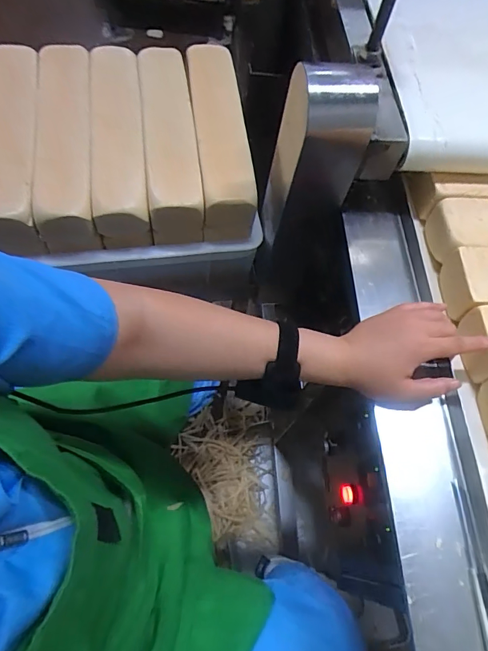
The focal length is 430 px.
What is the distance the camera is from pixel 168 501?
2.055 ft

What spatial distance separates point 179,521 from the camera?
0.620 m

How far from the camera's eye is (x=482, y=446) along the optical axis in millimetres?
440

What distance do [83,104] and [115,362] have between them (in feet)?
1.336

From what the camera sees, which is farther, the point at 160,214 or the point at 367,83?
the point at 160,214

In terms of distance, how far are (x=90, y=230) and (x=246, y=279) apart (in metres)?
0.273

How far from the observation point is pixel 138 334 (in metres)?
0.357

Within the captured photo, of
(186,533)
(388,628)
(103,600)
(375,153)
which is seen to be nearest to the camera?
(103,600)

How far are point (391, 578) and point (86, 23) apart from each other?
1445 millimetres

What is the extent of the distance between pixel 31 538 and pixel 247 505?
0.910 metres

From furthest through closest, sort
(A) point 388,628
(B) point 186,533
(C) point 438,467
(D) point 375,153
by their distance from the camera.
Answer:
1. (A) point 388,628
2. (B) point 186,533
3. (D) point 375,153
4. (C) point 438,467

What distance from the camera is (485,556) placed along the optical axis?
39.1cm

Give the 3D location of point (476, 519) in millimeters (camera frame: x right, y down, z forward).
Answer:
(223, 186, 408)

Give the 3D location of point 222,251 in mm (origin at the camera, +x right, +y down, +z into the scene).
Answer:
(-32, -108, 626)

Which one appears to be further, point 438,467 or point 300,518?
point 300,518

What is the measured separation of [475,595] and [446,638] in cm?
4.4

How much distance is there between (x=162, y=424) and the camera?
23.99 inches

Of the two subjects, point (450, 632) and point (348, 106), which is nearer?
point (450, 632)

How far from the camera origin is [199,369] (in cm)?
39.6

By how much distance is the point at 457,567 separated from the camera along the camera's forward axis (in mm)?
381

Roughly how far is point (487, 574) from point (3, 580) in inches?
15.26

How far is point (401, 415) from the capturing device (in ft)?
1.464

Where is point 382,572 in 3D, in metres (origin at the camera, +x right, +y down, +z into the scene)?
(0.179, 0.319, 0.550)
